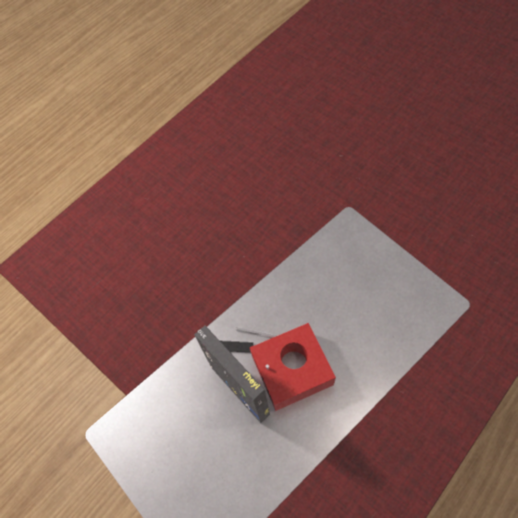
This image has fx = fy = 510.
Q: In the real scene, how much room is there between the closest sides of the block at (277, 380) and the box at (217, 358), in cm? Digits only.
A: 1
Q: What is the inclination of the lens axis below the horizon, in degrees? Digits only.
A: 62
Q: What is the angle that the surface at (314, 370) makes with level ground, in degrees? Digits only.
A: 0
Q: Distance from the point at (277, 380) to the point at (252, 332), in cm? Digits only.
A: 11
